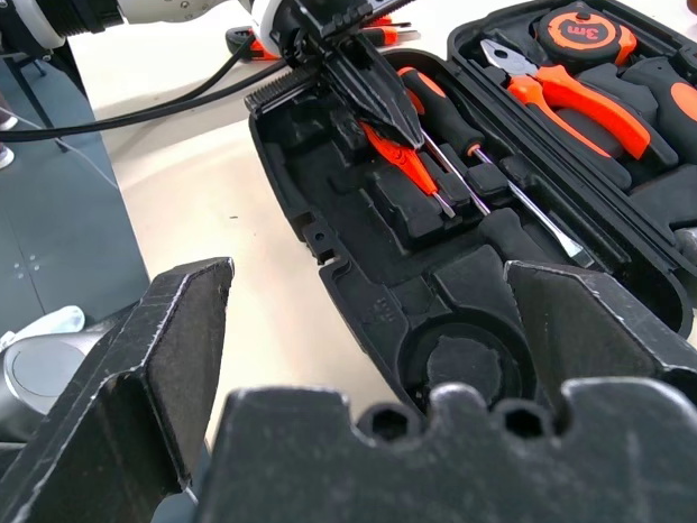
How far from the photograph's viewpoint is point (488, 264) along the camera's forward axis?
0.216 m

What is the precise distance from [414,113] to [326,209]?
0.242ft

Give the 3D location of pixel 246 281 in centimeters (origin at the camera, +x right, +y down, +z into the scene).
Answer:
(-5.6, 1.1, 24.5)

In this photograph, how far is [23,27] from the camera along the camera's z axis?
26.2 cm

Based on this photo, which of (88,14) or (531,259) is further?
(88,14)

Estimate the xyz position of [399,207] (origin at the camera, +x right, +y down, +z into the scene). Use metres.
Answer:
(0.027, -0.029, 0.238)

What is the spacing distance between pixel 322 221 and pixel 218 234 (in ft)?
0.238

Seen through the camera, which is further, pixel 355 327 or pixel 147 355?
pixel 355 327

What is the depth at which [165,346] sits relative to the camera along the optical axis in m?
0.063

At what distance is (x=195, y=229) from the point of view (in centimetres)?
26.7

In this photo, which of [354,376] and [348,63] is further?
[348,63]

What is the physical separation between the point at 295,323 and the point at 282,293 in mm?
20

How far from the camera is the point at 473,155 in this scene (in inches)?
10.40

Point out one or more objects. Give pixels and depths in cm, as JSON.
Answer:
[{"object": "slim orange-handled screwdriver", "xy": [401, 161], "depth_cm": 25.8}]

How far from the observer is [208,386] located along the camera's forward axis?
81mm

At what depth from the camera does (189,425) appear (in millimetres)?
70

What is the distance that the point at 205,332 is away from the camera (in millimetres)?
82

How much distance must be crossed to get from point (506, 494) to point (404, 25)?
0.389m
